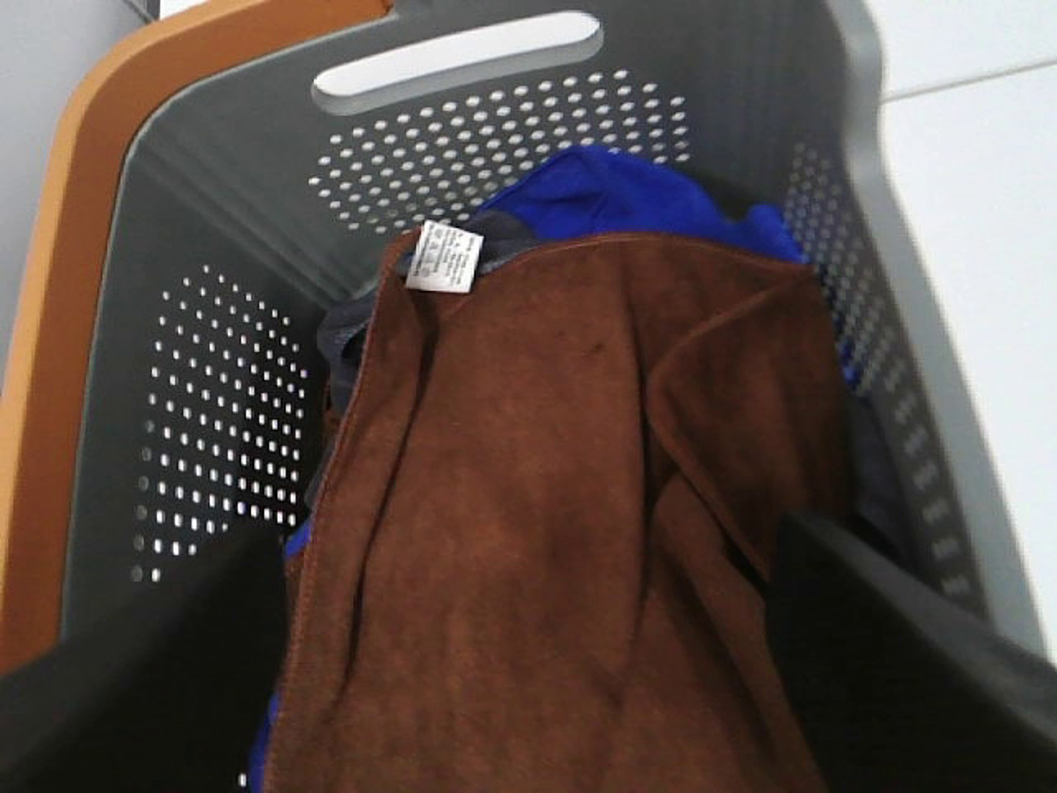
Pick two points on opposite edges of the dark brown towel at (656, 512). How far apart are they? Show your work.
Real span ≈ 18.5 cm
Endpoints: (316, 512), (848, 512)
Apparent span = 848 − 316 = 532 px
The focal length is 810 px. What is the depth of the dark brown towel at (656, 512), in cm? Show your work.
Distance from the camera = focal length × real span / apparent span = 810 × 18.5 / 532 = 28.2 cm
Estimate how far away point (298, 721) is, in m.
0.27
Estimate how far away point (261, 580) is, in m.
0.11
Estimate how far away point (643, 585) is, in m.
0.25
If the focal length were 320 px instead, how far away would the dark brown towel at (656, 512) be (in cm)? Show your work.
Distance from the camera = focal length × real span / apparent span = 320 × 18.5 / 532 = 11.1 cm
